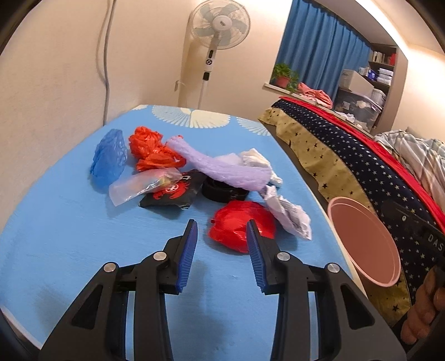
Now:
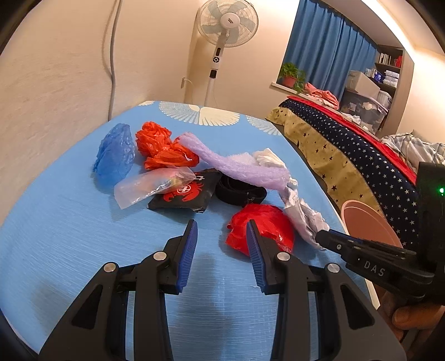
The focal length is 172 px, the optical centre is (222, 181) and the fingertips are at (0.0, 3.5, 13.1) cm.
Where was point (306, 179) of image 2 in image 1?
[292, 177]
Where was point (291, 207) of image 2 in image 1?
[269, 200]
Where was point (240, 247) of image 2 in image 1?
[221, 239]
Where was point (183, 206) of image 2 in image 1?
[171, 203]
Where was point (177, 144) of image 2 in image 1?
[166, 147]
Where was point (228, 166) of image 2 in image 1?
[209, 168]
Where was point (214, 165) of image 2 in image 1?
[197, 166]
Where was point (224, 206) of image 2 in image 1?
[208, 203]
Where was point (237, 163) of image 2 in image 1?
[222, 164]
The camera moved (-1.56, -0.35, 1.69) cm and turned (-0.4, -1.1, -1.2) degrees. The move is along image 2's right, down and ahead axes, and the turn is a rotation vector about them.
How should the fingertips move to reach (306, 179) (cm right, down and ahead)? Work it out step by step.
Match in image 1: (292, 177)
Lens distortion: too large to triangulate
Depth ≈ 30.6 cm
Right of the camera ≈ 16.3 cm
Down from the camera ≈ -0.4 cm
Offset = (right, down, depth) - fingertips = (16.3, -0.4, 30.6) - (0.0, 3.5, 13.1) = (16.3, -3.9, 17.5) cm
Would closing now pinch that exact spot? no
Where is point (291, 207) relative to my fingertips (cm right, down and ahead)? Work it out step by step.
Match in image 1: (269, 200)
Lens distortion: too large to triangulate
Depth ≈ 17.4 cm
Right of the camera ≈ 7.4 cm
Down from the camera ≈ 2.8 cm
Offset = (right, down, depth) - fingertips = (7.4, 2.8, 17.4) - (0.0, 3.5, 13.1) = (7.4, -0.7, 4.3) cm
Would closing now pinch that exact spot? no
